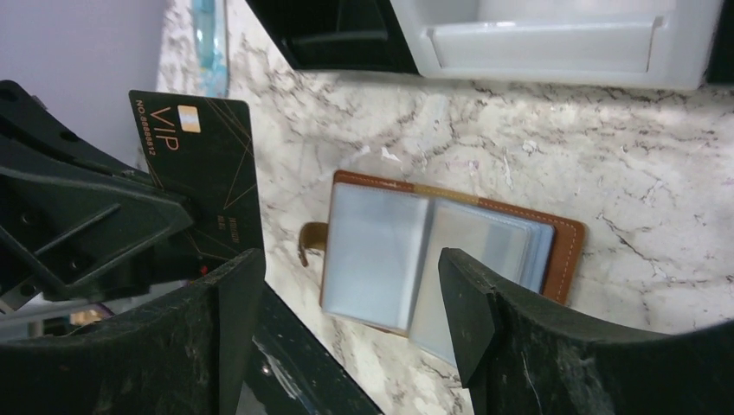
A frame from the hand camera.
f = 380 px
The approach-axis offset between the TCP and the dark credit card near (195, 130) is 4.7 centimeters.
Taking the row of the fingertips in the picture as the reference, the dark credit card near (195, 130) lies above it.
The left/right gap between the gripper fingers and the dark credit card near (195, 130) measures 6.7 centimeters to the left.
